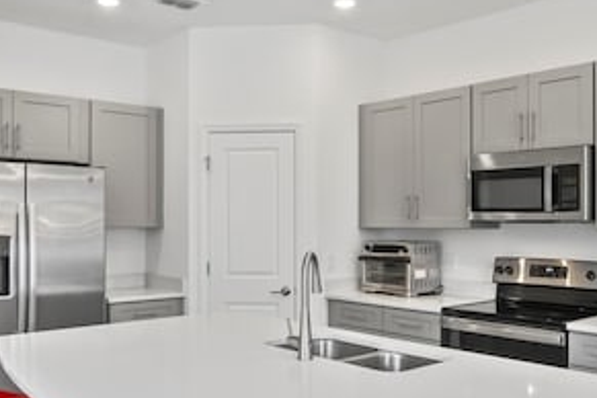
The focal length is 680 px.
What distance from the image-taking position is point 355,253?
4810 mm

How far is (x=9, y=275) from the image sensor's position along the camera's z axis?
3.85m

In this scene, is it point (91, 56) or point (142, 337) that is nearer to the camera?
point (142, 337)

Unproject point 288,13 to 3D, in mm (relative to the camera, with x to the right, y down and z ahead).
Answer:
(-71, -1186, 4396)

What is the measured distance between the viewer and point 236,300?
4.58 meters

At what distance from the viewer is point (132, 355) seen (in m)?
2.35

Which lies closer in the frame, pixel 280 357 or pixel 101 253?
pixel 280 357

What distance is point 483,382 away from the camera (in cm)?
202

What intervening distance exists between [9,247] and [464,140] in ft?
9.15

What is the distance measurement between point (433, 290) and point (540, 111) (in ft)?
4.44

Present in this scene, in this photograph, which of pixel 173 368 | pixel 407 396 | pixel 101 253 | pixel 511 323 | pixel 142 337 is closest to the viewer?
pixel 407 396

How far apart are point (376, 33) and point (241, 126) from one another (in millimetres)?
1193

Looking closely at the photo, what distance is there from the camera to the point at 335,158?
4723 mm

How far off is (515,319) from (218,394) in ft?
7.22

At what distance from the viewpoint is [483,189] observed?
4069mm

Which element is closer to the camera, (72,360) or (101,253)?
(72,360)

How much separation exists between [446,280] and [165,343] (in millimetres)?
2520

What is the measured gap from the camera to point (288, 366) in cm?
221

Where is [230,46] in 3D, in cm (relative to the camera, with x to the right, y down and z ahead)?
(-47, -105, 469)

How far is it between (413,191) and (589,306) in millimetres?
1273

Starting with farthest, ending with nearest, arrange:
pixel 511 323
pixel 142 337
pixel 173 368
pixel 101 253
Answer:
pixel 101 253 → pixel 511 323 → pixel 142 337 → pixel 173 368

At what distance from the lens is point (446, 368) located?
7.24 ft

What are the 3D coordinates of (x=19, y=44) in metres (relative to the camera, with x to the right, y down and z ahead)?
(-1.92, -1.06, 4.64)
